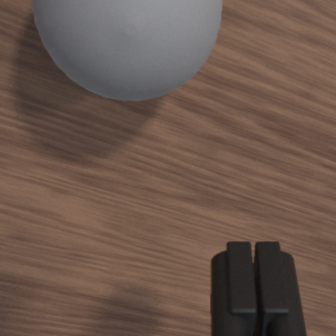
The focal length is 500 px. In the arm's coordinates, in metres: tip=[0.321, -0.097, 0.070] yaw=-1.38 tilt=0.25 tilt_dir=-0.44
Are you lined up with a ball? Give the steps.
Ball: pixel (127, 1)
Where the gripper would land: (211, 163)
Error right in the picture ≈ -0.023 m
Error up in the picture ≈ 0.059 m
Picture right, in the arm's axes = (cos(yaw), sin(yaw)) = (cos(-1.38), sin(-1.38)) = (0.190, -0.982)
Picture up, in the arm's axes = (-sin(yaw), cos(yaw)) = (0.982, 0.190)
Move = error right × picture right + error up × picture up = -0.023 × (0.190, -0.982) + 0.059 × (0.982, 0.190) = (0.054, 0.034) m
Goal = tip + move = (0.321, -0.097) + (0.054, 0.034) = (0.375, -0.063) m
Length of the move = √(0.054² + 0.034²) = 0.064 m
Lined up (within 0.02 m)? 0.064 ≥ 0.02, so no
